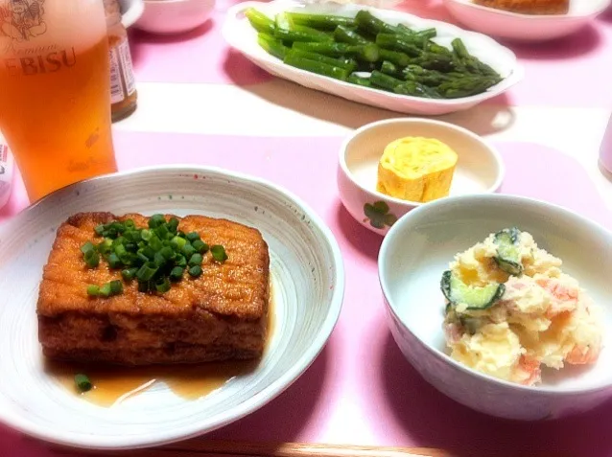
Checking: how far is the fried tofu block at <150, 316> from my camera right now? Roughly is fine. The camera's distance to the fried tofu block at <150, 316> comes out to 17 in.
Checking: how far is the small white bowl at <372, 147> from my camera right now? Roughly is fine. The camera's distance to the small white bowl at <372, 147> comes out to 23 in.
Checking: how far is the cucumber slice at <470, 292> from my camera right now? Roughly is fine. The camera's distance to the cucumber slice at <470, 292> comes out to 17 in.
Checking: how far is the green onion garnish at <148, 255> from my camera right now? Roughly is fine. The camera's distance to the green onion garnish at <148, 255> comes out to 18 in.
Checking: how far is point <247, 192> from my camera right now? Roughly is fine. The camera's distance to point <247, 192> comes out to 20 in.
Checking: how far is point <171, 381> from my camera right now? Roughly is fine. The camera's distance to point <171, 381> comes out to 17 in.
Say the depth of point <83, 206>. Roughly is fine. Relative to the camera, point <83, 206> sits at a depth of 20 in.
